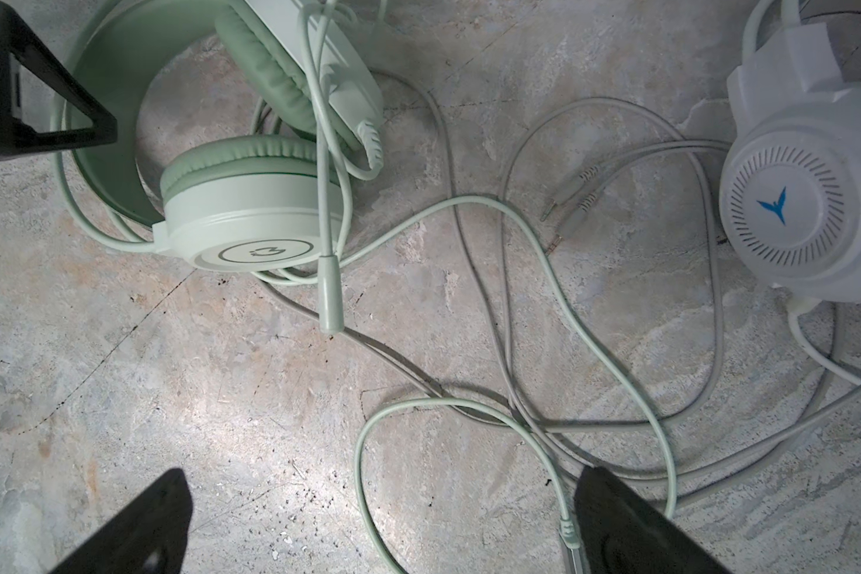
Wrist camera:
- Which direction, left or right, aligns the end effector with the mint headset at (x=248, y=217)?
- left
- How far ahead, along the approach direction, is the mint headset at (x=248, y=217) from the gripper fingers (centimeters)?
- 11.7cm
